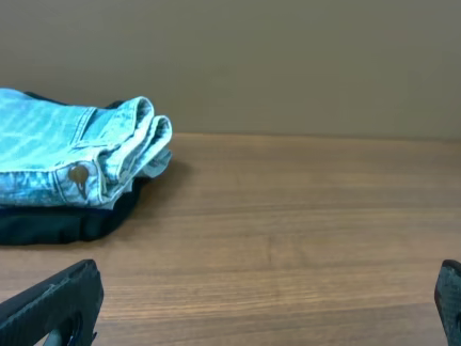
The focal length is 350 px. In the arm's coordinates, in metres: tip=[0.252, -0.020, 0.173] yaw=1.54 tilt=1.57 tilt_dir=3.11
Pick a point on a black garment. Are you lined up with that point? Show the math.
Black garment: at (22, 224)
Going straight down, the gripper lands: below the picture
Offset right in the picture ≈ -0.223 m
Offset up in the picture ≈ 0.195 m
Picture right, in the arm's axes = (cos(yaw), sin(yaw)) = (cos(1.54), sin(1.54)) = (0.031, 1.000)
Picture up, in the arm's axes = (-sin(yaw), cos(yaw)) = (-1.000, 0.031)
Move = offset right · picture right + offset up · picture up = -0.223 · (0.031, 1.000) + 0.195 · (-1.000, 0.031) = (-0.202, -0.217) m
Goal = tip + move = (0.252, -0.020) + (-0.202, -0.217) = (0.050, -0.237) m
Length of the move = √((-0.202)² + (-0.217)²) = 0.296 m
Lined up (within 0.02 m)? 0.296 ≥ 0.02, so no
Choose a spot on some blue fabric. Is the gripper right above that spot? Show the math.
Blue fabric: at (11, 139)
Going straight down, the gripper lands: below the picture
Offset right in the picture ≈ -0.298 m
Offset up in the picture ≈ 0.303 m
Picture right, in the arm's axes = (cos(yaw), sin(yaw)) = (cos(1.54), sin(1.54)) = (0.031, 1.000)
Picture up, in the arm's axes = (-sin(yaw), cos(yaw)) = (-1.000, 0.031)
Move = offset right · picture right + offset up · picture up = -0.298 · (0.031, 1.000) + 0.303 · (-1.000, 0.031) = (-0.312, -0.289) m
Goal = tip + move = (0.252, -0.020) + (-0.312, -0.289) = (-0.060, -0.309) m
Length of the move = √((-0.312)² + (-0.289)²) = 0.425 m
Lined up (within 0.02 m)? 0.425 ≥ 0.02, so no
